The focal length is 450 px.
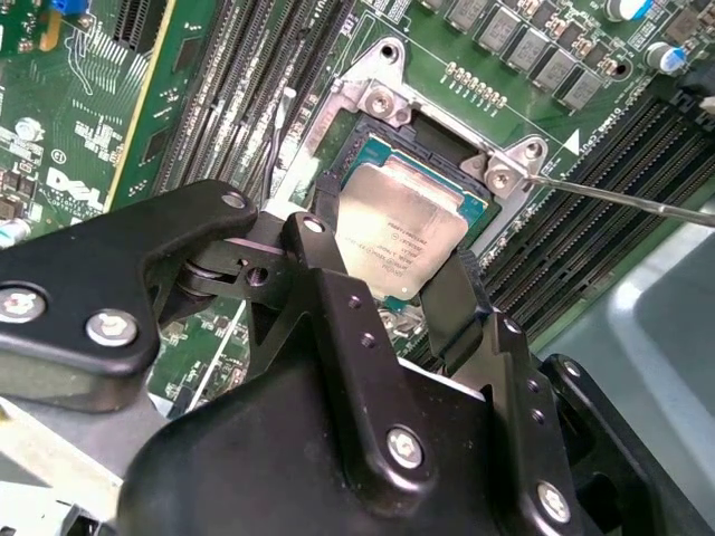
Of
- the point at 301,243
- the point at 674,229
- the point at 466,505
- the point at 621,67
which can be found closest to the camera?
the point at 466,505

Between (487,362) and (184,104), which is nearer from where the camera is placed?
(487,362)

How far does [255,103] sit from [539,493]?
0.127 meters

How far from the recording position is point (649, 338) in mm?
151

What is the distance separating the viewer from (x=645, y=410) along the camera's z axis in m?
0.139

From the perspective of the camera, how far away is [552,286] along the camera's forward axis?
0.556ft

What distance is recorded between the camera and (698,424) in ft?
0.406

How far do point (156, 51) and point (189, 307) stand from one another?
6.2 cm

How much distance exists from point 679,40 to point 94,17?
171mm

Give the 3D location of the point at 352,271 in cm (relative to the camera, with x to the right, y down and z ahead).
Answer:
(-0.1, 0.2, 15.3)

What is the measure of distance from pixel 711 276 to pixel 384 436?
0.460 feet

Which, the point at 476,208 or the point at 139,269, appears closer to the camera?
the point at 139,269

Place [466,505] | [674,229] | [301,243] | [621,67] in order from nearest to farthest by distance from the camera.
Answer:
[466,505], [301,243], [621,67], [674,229]

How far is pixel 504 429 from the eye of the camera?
0.261 ft

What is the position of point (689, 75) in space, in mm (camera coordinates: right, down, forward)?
(93, -53, 122)

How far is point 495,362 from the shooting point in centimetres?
10.3

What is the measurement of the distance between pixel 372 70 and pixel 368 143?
2.1 cm

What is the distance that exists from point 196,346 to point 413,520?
162 millimetres

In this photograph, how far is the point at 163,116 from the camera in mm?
129

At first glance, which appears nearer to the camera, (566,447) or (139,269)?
(139,269)

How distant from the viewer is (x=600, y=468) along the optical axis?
9.4cm

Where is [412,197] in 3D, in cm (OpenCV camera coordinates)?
(1.8, -2.2, 13.9)

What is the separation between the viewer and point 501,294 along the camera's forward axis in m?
0.173
